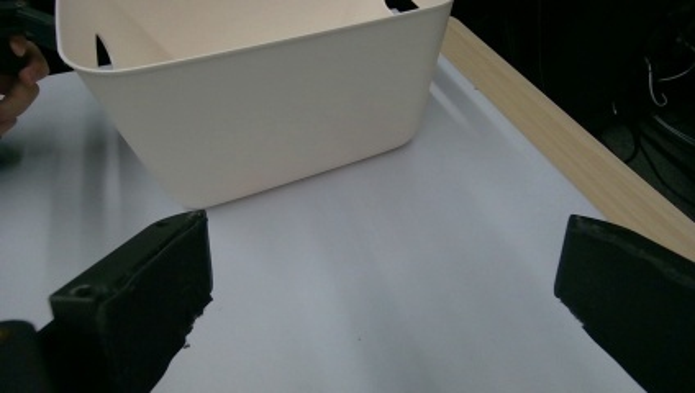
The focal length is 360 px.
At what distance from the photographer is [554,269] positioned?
0.286 metres

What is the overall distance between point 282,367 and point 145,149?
174mm

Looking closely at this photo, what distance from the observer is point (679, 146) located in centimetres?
129.6

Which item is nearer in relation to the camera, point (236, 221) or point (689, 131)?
point (236, 221)

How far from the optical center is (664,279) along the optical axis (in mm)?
62

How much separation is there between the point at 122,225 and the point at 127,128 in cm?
11.7

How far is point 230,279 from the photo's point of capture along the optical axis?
0.277m

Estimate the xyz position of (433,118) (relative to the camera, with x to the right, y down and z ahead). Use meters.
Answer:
(0.095, -0.085, 0.390)

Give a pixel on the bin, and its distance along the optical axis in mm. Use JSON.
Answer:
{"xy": [253, 90], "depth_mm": 228}

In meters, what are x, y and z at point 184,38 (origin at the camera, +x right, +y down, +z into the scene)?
(-0.164, -0.159, 0.357)

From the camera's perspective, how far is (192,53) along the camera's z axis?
1.214 ft

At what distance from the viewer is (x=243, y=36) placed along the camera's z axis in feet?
1.252

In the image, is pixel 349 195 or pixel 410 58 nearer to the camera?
pixel 410 58

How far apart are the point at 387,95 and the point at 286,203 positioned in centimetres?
12.8

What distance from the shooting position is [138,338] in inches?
2.40

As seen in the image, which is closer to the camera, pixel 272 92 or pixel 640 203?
pixel 272 92

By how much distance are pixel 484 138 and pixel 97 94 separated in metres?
0.335

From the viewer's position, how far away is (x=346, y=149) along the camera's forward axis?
315mm
